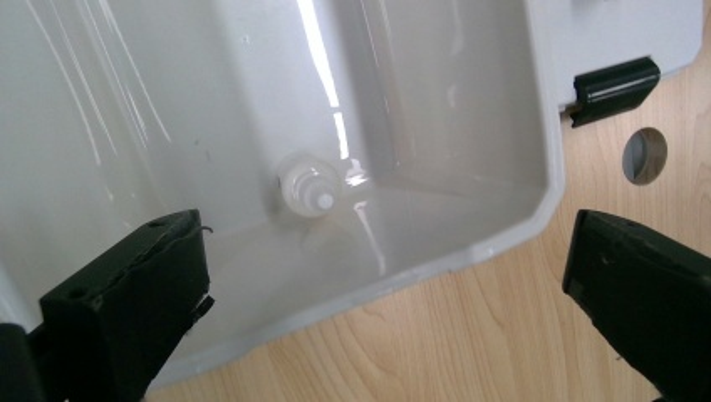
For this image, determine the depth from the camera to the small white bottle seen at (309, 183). 0.235 metres
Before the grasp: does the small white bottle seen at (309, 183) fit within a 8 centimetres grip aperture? Yes
